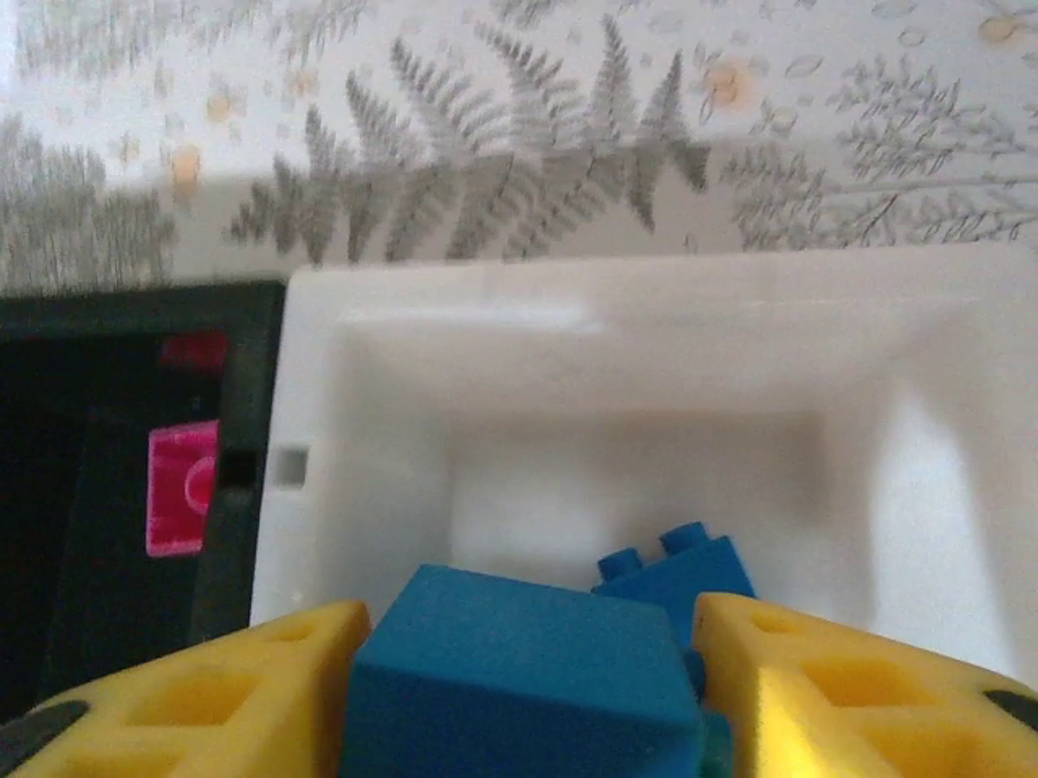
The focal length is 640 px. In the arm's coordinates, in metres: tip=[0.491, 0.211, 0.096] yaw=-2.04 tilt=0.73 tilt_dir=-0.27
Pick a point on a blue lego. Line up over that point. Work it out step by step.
Blue lego: pixel (511, 665)
Going straight down, the gripper lands at: (531, 629)
Gap right in the picture ≈ 0.001 m
Gap up in the picture ≈ -0.002 m
Picture right, in the arm's axes = (cos(yaw), sin(yaw)) = (cos(-2.04), sin(-2.04)) = (-0.452, -0.892)
Picture up, in the arm's axes = (-sin(yaw), cos(yaw)) = (0.892, -0.452)
Move = gap right × picture right + gap up × picture up = 0.001 × (-0.452, -0.892) + (-0.002) × (0.892, -0.452) = (-0.002, 0.000) m
Target = tip + move = (0.491, 0.211) + (-0.002, 0.000) = (0.489, 0.211) m
Length of the move = √((-0.002)² + 0.000²) = 0.002 m
Lined up already (within 0.02 m)? 0.002 < 0.02, so yes
